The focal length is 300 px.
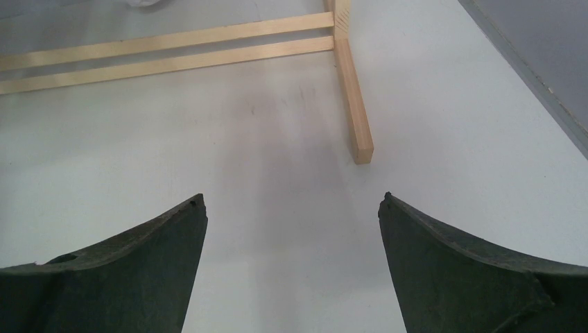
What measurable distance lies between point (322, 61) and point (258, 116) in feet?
0.298

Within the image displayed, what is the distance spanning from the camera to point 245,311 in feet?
0.652

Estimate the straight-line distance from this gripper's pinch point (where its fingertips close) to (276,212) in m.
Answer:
0.084

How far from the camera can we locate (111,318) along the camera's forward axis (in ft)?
0.233

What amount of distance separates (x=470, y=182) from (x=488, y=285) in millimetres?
186

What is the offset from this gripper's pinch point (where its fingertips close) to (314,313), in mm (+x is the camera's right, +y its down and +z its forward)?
(13, 79, 44)

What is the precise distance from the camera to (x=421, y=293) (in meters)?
0.099

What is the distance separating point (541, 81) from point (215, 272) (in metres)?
0.324

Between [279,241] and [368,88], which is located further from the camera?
[368,88]

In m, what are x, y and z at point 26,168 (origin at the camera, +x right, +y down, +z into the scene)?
(-0.251, 0.001, 0.274)

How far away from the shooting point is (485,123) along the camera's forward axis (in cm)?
25.3

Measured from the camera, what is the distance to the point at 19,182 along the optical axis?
10.54 inches

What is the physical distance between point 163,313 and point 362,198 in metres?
0.164

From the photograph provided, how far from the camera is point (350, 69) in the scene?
0.877 feet

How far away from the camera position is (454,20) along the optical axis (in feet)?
1.045

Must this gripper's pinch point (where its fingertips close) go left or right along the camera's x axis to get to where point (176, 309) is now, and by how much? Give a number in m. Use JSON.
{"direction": "left", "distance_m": 0.043}

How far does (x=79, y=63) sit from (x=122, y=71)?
2.63 inches

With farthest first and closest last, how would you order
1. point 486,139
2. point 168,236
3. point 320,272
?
point 486,139
point 320,272
point 168,236

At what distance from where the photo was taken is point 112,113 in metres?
0.298

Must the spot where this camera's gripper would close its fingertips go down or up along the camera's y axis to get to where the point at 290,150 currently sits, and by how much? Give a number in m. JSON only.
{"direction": "up", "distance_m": 0.031}

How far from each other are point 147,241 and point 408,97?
250mm

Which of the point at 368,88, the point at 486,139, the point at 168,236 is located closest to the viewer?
the point at 168,236

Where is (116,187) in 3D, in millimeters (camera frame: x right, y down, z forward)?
(-154, 18, 255)

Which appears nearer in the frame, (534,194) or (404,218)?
(404,218)

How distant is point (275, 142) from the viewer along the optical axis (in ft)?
0.858

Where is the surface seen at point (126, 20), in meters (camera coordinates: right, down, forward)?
(-0.215, -0.185, 0.374)
